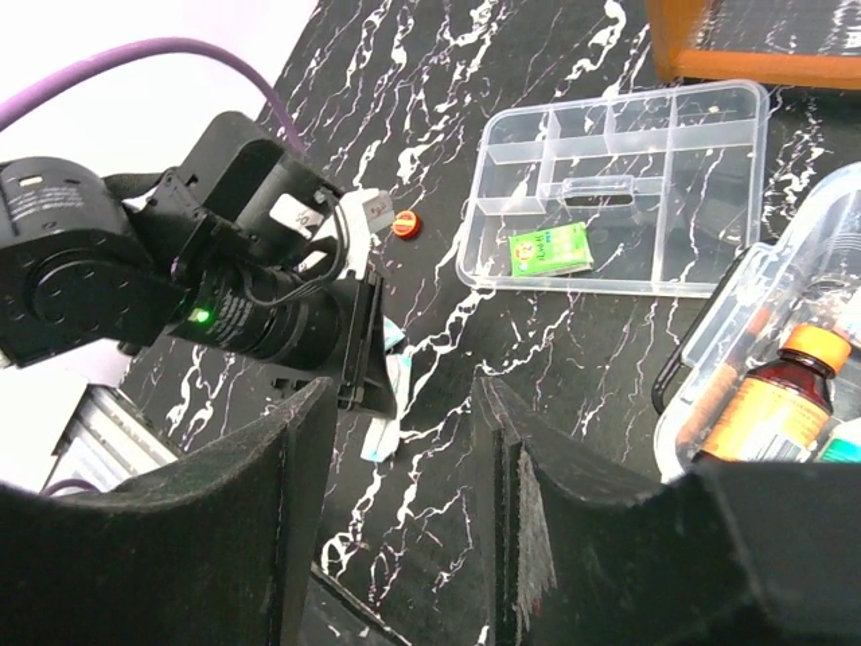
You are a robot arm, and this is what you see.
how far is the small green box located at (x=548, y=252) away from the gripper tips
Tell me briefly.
roughly 263 millimeters
